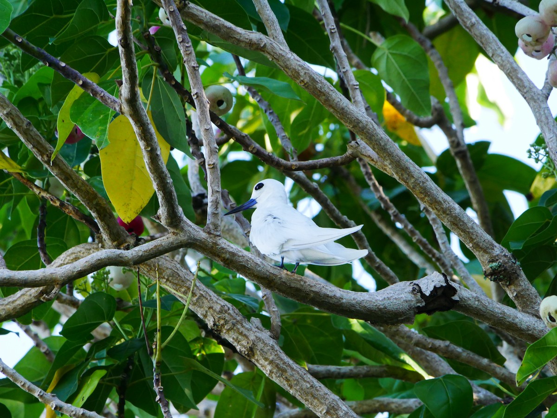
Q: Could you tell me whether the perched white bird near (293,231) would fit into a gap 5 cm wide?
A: No
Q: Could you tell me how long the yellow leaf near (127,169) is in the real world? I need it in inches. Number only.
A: 6.2
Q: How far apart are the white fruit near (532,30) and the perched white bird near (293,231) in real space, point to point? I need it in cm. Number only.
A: 51.4
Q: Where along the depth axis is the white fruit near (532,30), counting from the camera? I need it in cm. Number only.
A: 144.9
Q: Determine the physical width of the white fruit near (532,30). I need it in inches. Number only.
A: 2.0
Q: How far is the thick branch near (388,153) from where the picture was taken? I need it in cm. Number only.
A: 134.3
